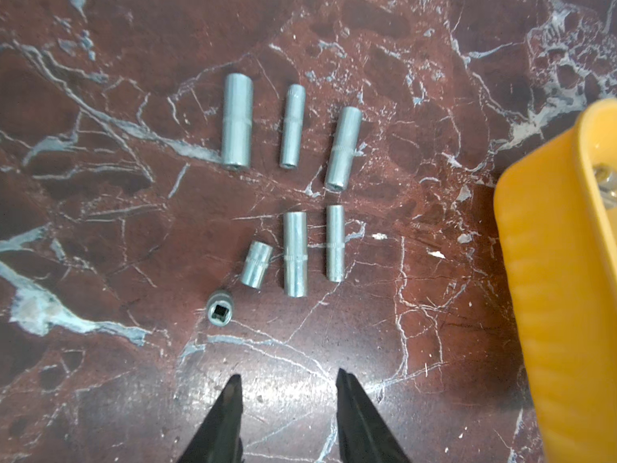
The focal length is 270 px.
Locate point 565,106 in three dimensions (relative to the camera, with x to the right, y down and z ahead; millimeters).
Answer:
(222, -102, 250)

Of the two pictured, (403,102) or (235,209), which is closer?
(235,209)

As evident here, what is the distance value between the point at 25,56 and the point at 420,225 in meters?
0.252

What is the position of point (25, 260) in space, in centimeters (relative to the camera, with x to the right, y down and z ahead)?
(-14.6, 1.4, 12.9)

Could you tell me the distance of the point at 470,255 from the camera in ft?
0.711

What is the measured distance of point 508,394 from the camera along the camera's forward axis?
0.227 metres

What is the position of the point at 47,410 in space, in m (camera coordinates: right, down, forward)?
(-0.136, 0.087, 0.131)

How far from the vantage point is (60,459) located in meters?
0.132

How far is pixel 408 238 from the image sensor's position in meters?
0.200

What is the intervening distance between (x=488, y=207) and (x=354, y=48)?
15.2 cm

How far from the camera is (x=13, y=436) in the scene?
126 mm

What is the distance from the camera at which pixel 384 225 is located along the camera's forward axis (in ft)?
0.636

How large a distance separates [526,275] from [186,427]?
0.225 metres

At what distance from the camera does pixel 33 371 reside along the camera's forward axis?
129 mm

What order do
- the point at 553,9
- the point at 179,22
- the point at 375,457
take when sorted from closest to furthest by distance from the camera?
1. the point at 375,457
2. the point at 179,22
3. the point at 553,9

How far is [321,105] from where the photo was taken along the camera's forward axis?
180 millimetres

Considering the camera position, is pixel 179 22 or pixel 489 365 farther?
pixel 489 365

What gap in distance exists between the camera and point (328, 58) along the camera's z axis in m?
0.182

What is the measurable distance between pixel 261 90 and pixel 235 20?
0.042 metres

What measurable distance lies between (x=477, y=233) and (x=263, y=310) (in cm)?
17.3

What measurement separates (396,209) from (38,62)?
0.224 m

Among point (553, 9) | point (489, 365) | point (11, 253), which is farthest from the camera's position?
point (553, 9)

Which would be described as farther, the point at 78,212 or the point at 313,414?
the point at 313,414
